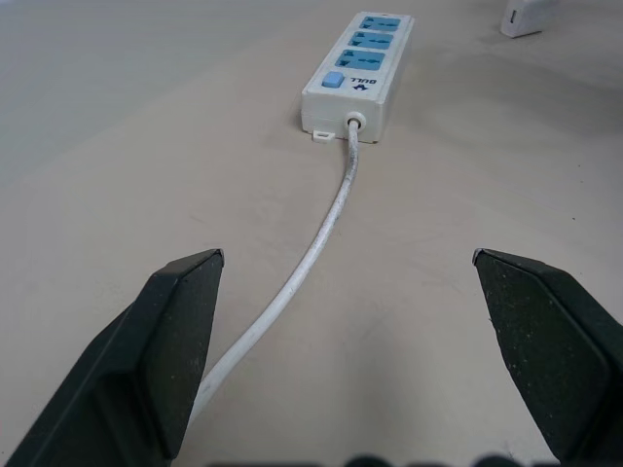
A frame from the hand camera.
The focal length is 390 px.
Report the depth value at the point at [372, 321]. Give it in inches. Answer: About 6.7 in.
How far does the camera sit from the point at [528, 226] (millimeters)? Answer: About 208 mm.
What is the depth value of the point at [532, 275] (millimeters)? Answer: About 78 mm.
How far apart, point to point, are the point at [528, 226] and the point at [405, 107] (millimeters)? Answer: About 131 mm.
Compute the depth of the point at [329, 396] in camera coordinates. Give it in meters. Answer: About 0.149 m.
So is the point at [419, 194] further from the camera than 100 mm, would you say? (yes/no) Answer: Yes.
